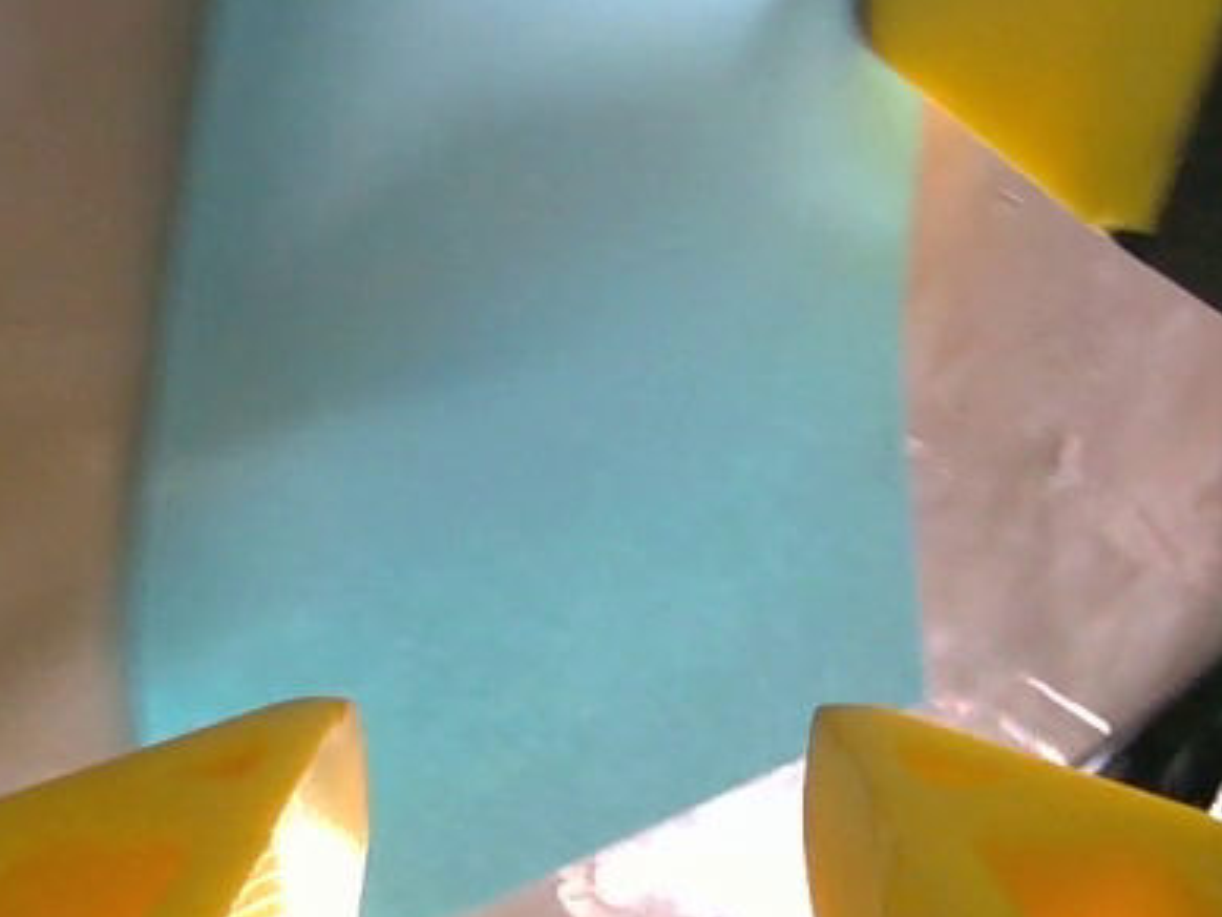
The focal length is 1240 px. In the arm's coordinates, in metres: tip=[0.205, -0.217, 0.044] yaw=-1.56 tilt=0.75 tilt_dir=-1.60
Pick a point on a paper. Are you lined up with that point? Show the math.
Paper: at (533, 329)
Spot straight below the gripper: (333, 550)
Offset right in the picture: about 0.024 m
Offset up in the picture: about 0.015 m
Picture right, in the arm's axes = (cos(yaw), sin(yaw)) = (cos(-1.56), sin(-1.56)) = (0.011, -1.000)
Picture up, in the arm's axes = (-sin(yaw), cos(yaw)) = (1.000, 0.011)
Move = offset right * picture right + offset up * picture up = 0.024 * (0.011, -1.000) + 0.015 * (1.000, 0.011) = (0.015, -0.024) m
Target = tip + move = (0.205, -0.217) + (0.015, -0.024) = (0.220, -0.241) m
Distance to move = sqrt(0.015^2 + (-0.024)^2) = 0.028 m
Lined up (within 0.02 m)? 0.028 >= 0.02, so no
